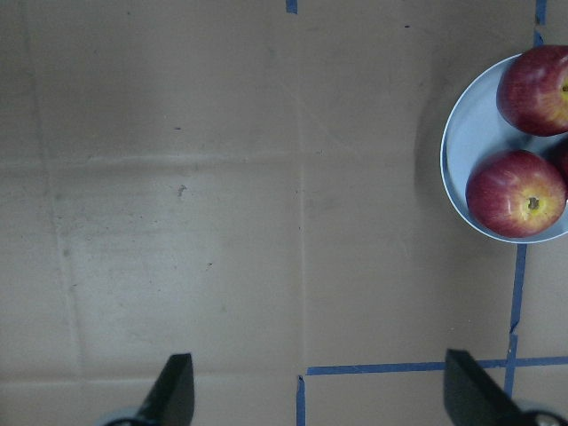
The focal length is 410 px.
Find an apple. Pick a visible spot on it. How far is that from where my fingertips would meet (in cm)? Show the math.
Where the fingertips would meet: at (316, 362), depth ≈ 16.0 cm
Apple: at (516, 190), depth ≈ 35.5 cm
Forward = object depth - fingertip depth = 35.5 - 16.0 = 19.5 cm
Right of the fingertips ≈ 18.7 cm
Down from the fingertips ≈ -7.9 cm
Distance = √(forward² + right² + down²) = √(19.5² + 18.7² + (-7.9)²) = 28.1 cm
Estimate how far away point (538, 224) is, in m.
0.358
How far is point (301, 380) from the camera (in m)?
0.465
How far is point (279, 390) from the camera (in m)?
0.468
